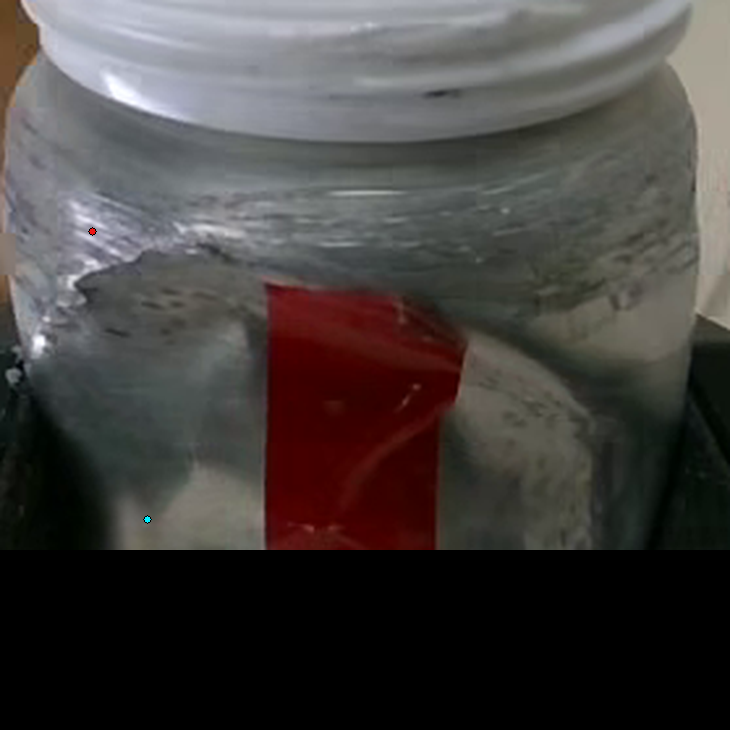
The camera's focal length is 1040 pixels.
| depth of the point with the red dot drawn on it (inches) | 2.4 |
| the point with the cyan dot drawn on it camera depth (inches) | 2.7 |
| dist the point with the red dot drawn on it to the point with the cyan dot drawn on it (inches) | 0.8 |
